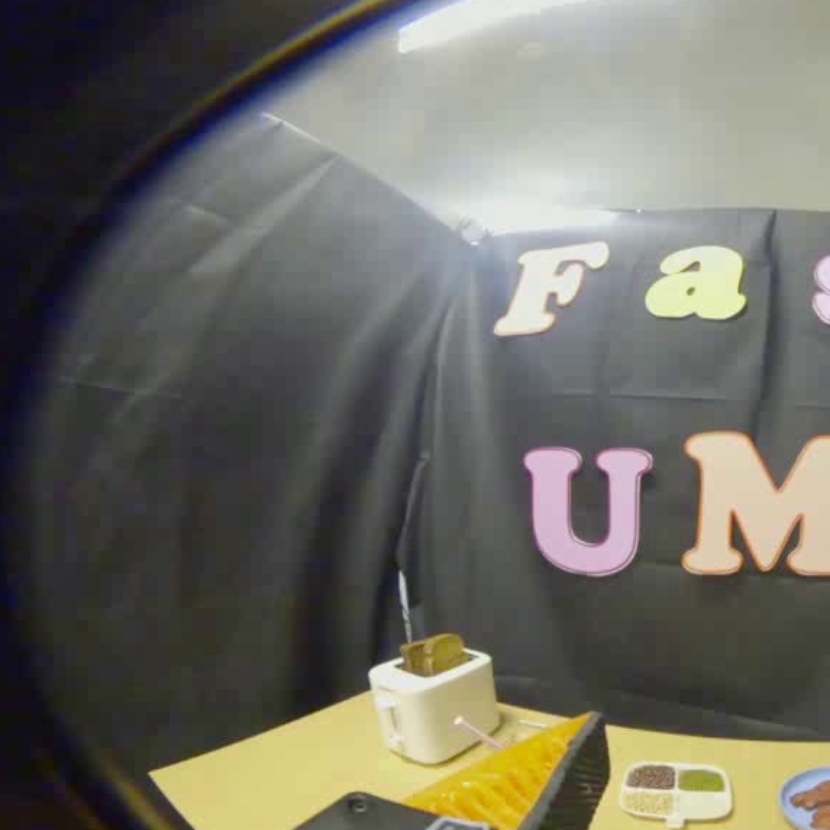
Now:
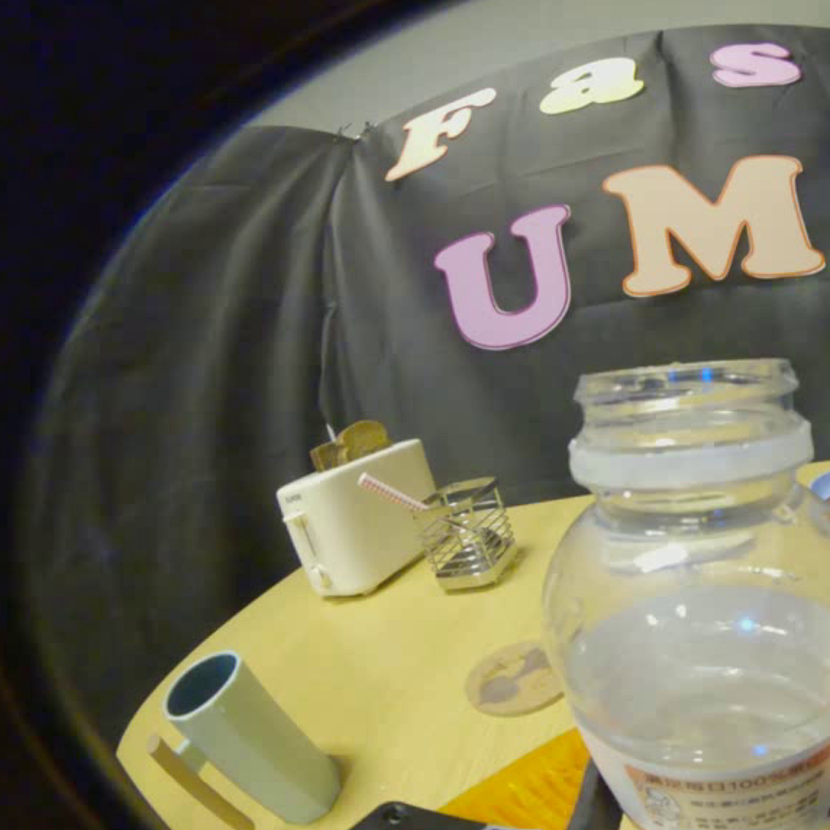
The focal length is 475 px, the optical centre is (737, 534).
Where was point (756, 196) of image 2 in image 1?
[818, 487]
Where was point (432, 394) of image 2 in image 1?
[501, 586]
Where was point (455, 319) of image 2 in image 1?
[533, 528]
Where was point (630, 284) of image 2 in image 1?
[689, 559]
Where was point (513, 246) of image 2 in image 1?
[596, 478]
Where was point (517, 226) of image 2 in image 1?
[603, 459]
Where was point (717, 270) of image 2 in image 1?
[766, 561]
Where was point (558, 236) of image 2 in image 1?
[636, 485]
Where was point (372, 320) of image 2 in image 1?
[459, 492]
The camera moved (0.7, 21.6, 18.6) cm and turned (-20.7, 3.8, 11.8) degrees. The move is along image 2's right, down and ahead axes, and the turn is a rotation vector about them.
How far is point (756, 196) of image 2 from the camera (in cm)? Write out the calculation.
Match in image 1: (818, 487)
Lens distortion: too large to triangulate
Depth by eye ≈ 59.0 cm
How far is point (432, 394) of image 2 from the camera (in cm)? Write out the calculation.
Match in image 1: (501, 586)
Lens distortion: too large to triangulate
Depth by eye ≈ 75.3 cm
